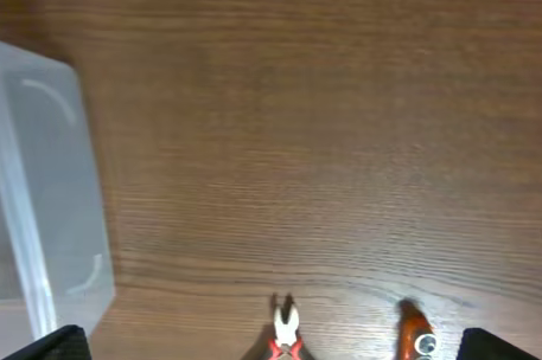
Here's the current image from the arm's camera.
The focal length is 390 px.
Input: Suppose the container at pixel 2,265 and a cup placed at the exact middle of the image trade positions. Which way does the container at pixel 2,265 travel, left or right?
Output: Right
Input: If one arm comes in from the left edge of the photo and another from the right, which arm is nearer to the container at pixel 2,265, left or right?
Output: Left
